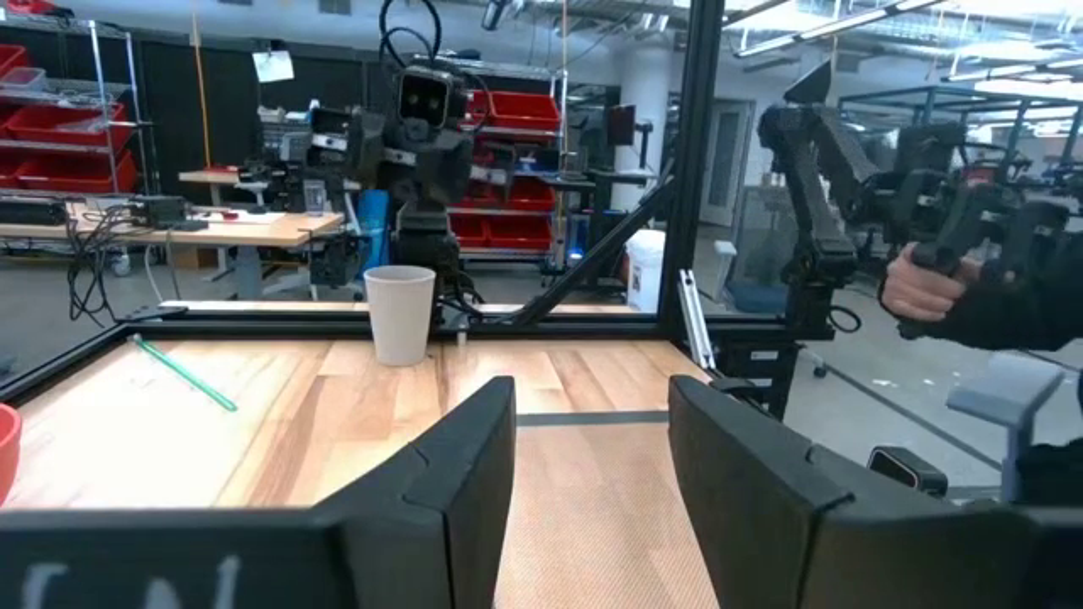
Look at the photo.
Which direction word would guide someone correctly about where the white cup is relative to the green straw, right or left? Right.
To move the green straw off the picture by the shortest route, should it be slid left or right? Left.
